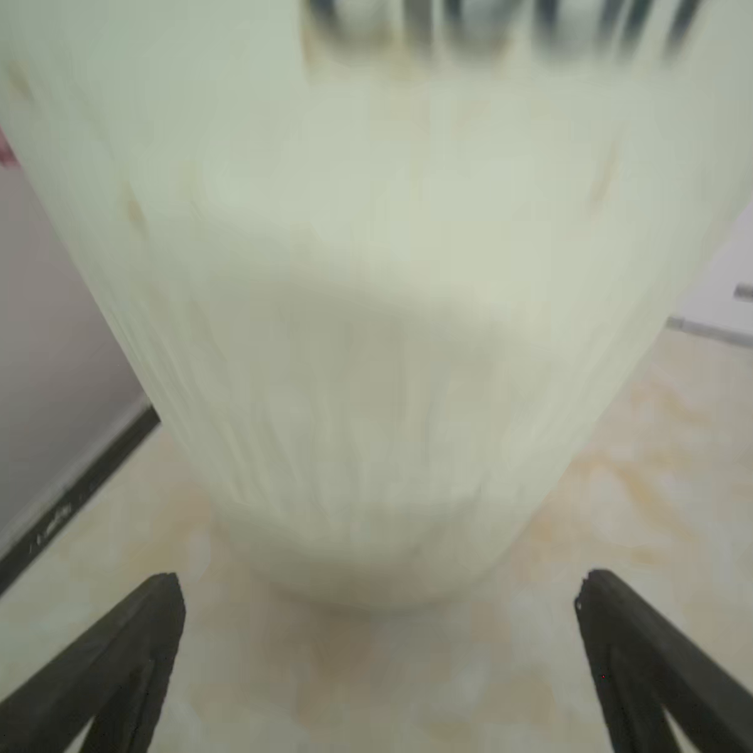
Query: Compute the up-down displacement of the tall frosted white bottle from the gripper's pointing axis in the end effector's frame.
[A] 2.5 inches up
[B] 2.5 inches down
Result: [A] 2.5 inches up
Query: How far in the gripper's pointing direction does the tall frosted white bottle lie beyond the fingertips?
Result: 0.3 inches.
